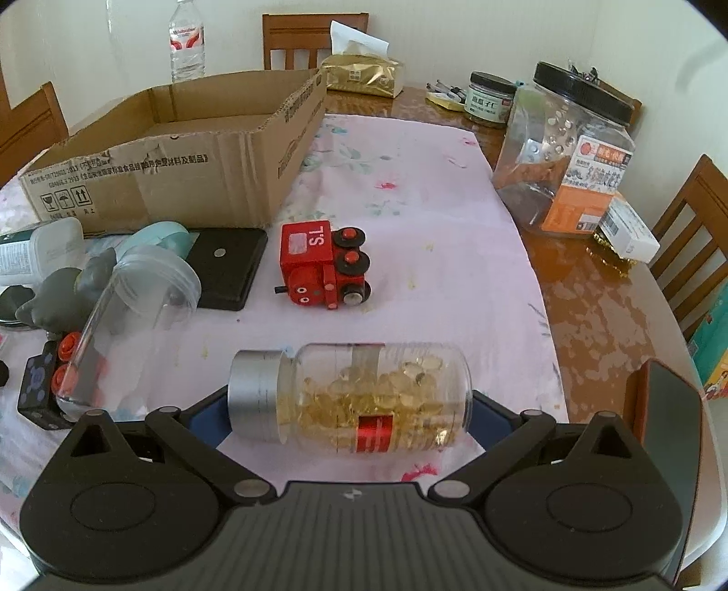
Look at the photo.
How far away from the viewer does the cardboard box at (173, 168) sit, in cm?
18.2 cm.
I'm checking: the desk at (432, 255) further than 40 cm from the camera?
No.
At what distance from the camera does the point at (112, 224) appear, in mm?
217 mm.
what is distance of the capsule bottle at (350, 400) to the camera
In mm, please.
113 mm.
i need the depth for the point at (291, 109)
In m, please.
0.215 m.
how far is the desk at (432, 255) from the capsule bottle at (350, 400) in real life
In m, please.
0.143 m.
